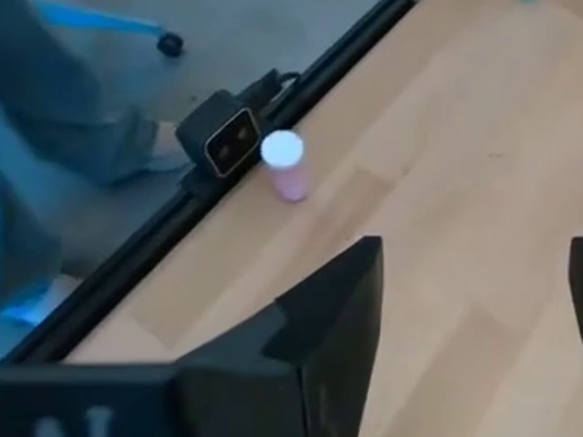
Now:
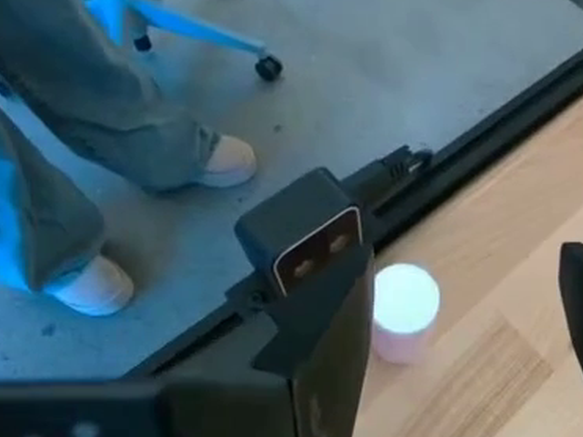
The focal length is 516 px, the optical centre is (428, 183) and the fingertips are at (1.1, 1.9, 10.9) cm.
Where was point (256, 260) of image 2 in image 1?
[196, 151]
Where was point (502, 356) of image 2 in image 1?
[360, 185]
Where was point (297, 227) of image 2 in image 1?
[216, 126]
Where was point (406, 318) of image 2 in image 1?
[286, 159]
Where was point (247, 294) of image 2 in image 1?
[194, 182]
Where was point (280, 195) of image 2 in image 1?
[198, 110]
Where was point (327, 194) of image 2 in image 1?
[229, 103]
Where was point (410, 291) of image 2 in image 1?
[286, 144]
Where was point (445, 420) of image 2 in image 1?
[330, 227]
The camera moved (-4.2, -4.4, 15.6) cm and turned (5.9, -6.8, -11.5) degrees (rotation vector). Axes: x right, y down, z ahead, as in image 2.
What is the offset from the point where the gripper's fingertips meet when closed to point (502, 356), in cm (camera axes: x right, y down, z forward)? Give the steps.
Match in image 1: (360, 185)
Lens distortion: small
With the camera's turn undone = (360, 185) rotated by (-5.9, 6.8, 11.5) degrees = (417, 230)
Disparity in y = 230 - 356 = -126 px
Pixels from centre = 230 - 183 = 47 px
Depth = (focal length * move down - pixels from centre * move ahead) / disparity = (516 * (-4.4) - 47 * 15.6) / (-126) = (-2270.4 - 733.2) / (-126) = -3003.6 / (-126) = 23.8 cm
Right of the camera = (x - centre x) * depth / focal length = (502 - 428) * 23.8 / 516 = 3.4 cm
Down from the camera = (y - centre y) * depth / focal length = (356 - 183) * 23.8 / 516 = 8.0 cm
Offset = (right, down, depth) - fingertips = (3.4, 8.0, 23.8) - (1.1, 1.9, 10.9) = (2.3, 6.1, 12.9) cm
Between the fingers? no
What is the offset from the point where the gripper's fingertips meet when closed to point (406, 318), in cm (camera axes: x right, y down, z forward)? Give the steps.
Match in image 1: (286, 159)
Lens distortion: small
With the camera's turn undone = (286, 159) rotated by (-5.9, 6.8, 11.5) degrees = (352, 191)
Disparity in y = 191 - 318 = -127 px
Pixels from centre = 191 - 183 = 8 px
Depth = (focal length * move down - pixels from centre * move ahead) / disparity = (516 * (-4.4) - 8 * 15.6) / (-127) = (-2270.4 - 124.8) / (-127) = -2395.2 / (-127) = 18.9 cm
Right of the camera = (x - centre x) * depth / focal length = (406 - 428) * 18.9 / 516 = -0.8 cm
Down from the camera = (y - centre y) * depth / focal length = (318 - 183) * 18.9 / 516 = 4.9 cm
Offset = (right, down, depth) - fingertips = (-0.8, 4.9, 18.9) - (1.1, 1.9, 10.9) = (-1.9, 3.0, 8.0) cm
Between the fingers? no
